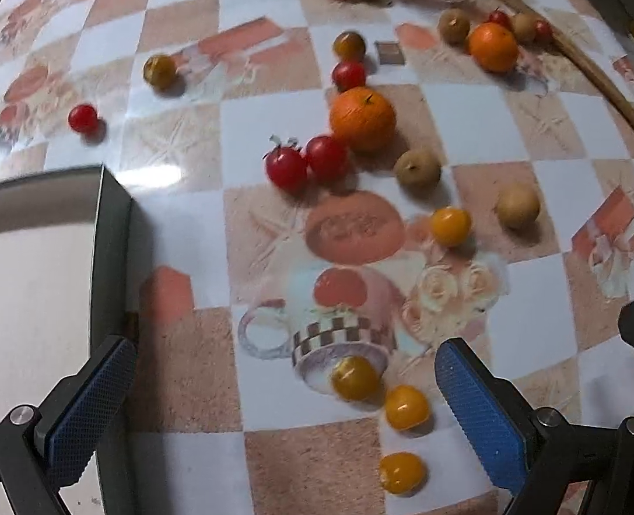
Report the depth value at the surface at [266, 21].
22.7 centimetres
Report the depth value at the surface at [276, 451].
15.8 centimetres
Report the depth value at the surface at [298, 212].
18.9 centimetres
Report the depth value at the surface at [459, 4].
24.6 centimetres
